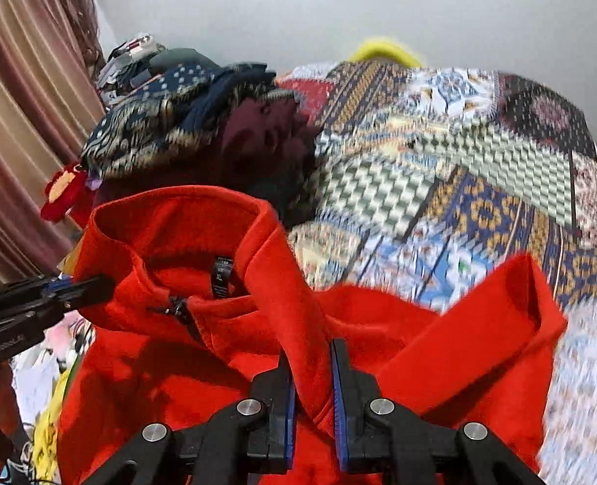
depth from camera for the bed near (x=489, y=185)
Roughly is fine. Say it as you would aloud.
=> thirty-four centimetres
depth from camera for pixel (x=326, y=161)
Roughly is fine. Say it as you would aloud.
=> forty-five centimetres
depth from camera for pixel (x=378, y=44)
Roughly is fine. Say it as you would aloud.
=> one hundred fourteen centimetres
